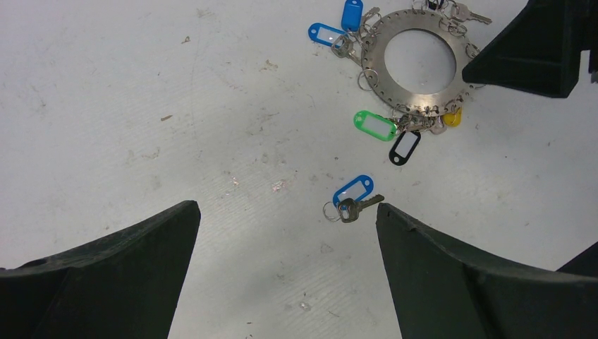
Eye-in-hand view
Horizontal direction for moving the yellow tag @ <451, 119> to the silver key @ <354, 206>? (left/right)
Left.
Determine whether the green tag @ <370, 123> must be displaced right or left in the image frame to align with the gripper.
Left.
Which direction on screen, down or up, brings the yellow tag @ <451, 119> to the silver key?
Down.
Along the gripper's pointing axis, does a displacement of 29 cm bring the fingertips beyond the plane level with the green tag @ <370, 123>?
Yep.
